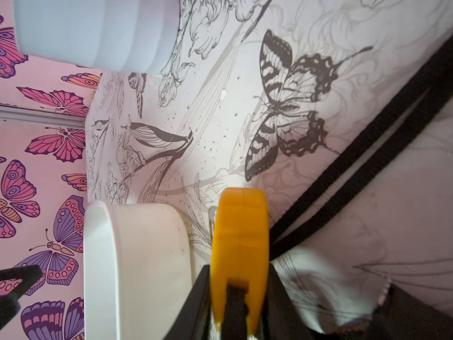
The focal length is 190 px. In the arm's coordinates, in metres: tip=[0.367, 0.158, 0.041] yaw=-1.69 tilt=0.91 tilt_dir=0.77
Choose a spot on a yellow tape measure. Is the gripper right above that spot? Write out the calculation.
Yellow tape measure: at (240, 229)
Where the gripper would land: (274, 257)
Error right in the image ≈ 0.012 m, after correcting for the viewing angle (in raw pixels, the point is left of the landing spot)
Error up in the image ≈ 0.025 m
Image right, in the arm's axes = (cos(yaw), sin(yaw)) = (cos(-1.69), sin(-1.69)) = (-0.119, -0.993)
Image up, in the arm's axes = (-sin(yaw), cos(yaw)) = (0.993, -0.119)
Move = error right · image right + error up · image up = 0.012 · (-0.119, -0.993) + 0.025 · (0.993, -0.119) = (0.023, -0.015) m
Goal = tip + move = (0.367, 0.158) + (0.023, -0.015) = (0.390, 0.143) m
Distance to move = √(0.023² + (-0.015)²) = 0.027 m
Lined up (within 0.02 m)? 0.027 ≥ 0.02, so no
